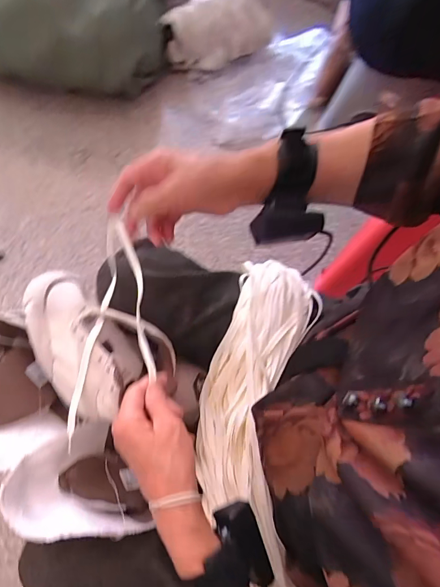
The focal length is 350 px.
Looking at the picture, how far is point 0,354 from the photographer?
1.162 ft

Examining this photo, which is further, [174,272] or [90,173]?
[90,173]

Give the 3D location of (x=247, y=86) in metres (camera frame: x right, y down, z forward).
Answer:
(0.049, -0.585, 1.296)

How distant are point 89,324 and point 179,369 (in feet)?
0.563

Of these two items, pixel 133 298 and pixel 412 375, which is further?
pixel 133 298

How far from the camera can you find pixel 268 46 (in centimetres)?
135.9

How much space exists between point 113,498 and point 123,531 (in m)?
0.046

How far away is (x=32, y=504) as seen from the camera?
27.2cm

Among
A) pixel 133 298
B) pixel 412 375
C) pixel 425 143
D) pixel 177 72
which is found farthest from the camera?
pixel 177 72

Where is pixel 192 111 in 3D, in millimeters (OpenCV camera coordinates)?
(-120, -526, 1270)

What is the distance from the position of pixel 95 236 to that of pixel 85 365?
2.379 feet

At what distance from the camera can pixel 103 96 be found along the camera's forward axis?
1.192 metres

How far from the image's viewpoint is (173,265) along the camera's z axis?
465 mm

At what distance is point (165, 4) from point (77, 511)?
4.704 ft

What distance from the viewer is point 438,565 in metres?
0.154

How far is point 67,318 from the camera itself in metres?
0.368

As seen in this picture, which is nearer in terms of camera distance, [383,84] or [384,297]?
[384,297]

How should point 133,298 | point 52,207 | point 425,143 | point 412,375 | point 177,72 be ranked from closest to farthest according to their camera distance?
1. point 412,375
2. point 425,143
3. point 133,298
4. point 52,207
5. point 177,72

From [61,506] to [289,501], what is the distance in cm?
22.8

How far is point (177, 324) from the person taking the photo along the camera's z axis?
0.441m

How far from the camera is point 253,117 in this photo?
48.97 inches

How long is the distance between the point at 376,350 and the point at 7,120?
129.9cm

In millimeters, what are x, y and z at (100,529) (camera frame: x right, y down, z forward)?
(-117, 232, 278)
